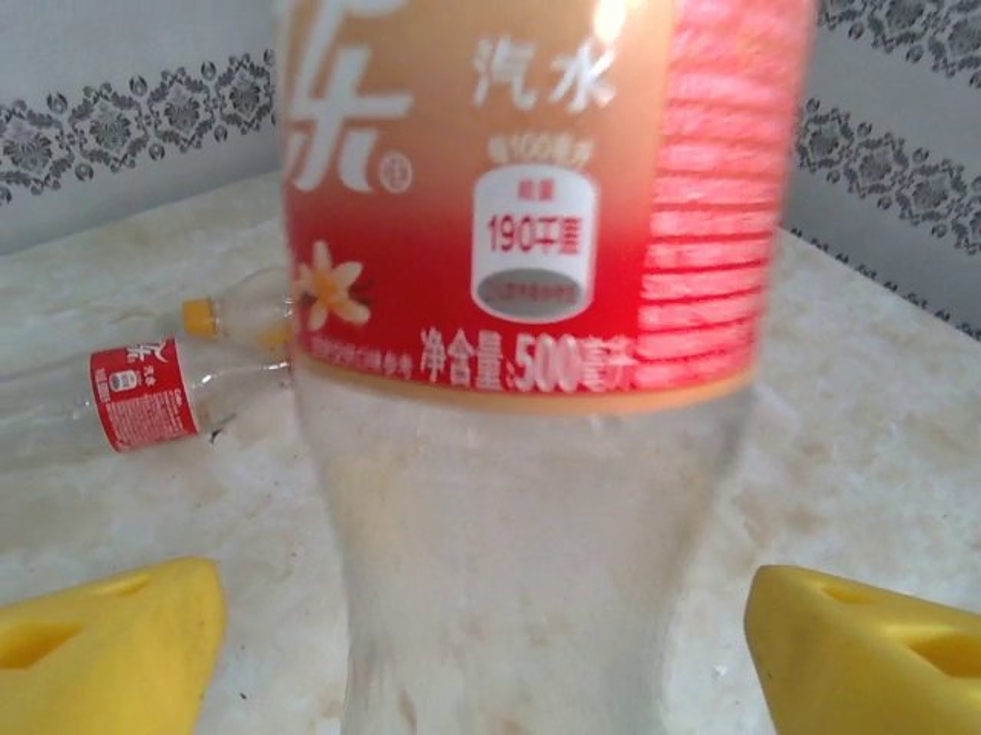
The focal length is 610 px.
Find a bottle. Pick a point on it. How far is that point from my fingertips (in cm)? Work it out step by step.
Where the fingertips would meet: at (485, 592), depth: about 9.4 cm
Bottle: at (120, 398), depth: about 33.2 cm
Ahead = object depth - fingertip depth = 33.2 - 9.4 = 23.8 cm
Right of the fingertips: about -20.1 cm
Down from the fingertips: about -2.0 cm
Distance = sqrt(ahead^2 + right^2 + down^2) = sqrt(23.8^2 + (-20.1)^2 + (-2.0)^2) = 31.2 cm
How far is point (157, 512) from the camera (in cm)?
35.0
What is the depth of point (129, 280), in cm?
46.7
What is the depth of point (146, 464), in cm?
36.8
